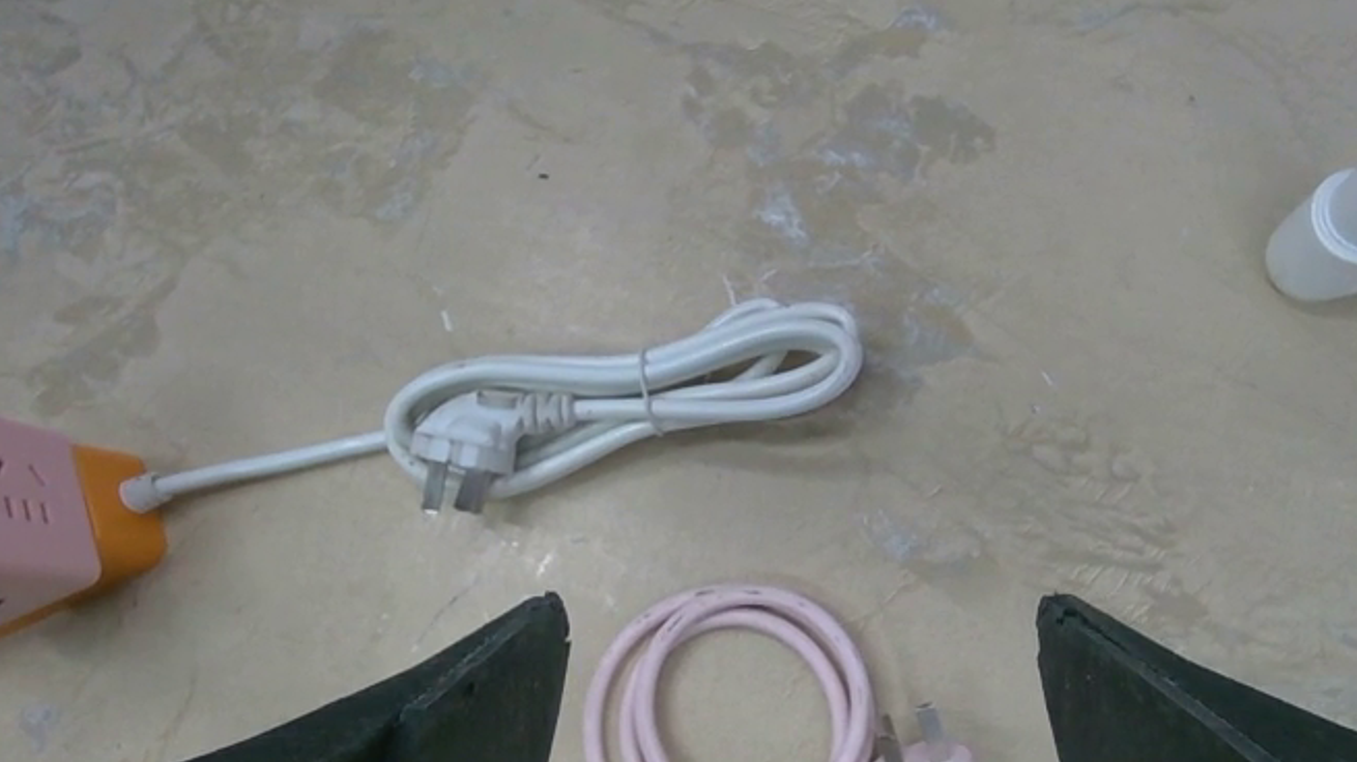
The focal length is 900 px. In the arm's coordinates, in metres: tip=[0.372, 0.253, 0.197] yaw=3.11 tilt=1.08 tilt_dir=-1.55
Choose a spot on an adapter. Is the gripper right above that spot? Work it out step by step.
Adapter: pixel (32, 537)
Where the gripper would land: (846, 674)
Gap right in the picture ~ -0.261 m
Gap up in the picture ~ 0.040 m
Picture right, in the arm's axes = (cos(yaw), sin(yaw)) = (cos(3.11), sin(3.11)) = (-1.000, 0.032)
Picture up, in the arm's axes = (-sin(yaw), cos(yaw)) = (-0.032, -1.000)
Move = gap right * picture right + gap up * picture up = -0.261 * (-1.000, 0.032) + 0.040 * (-0.032, -1.000) = (0.260, -0.048) m
New position = tip + move = (0.372, 0.253) + (0.260, -0.048) = (0.632, 0.205) m
Distance to move = sqrt(0.260**2 + (-0.048)**2) = 0.264 m
Lined up (within 0.02 m)? 0.264 >= 0.02, so no
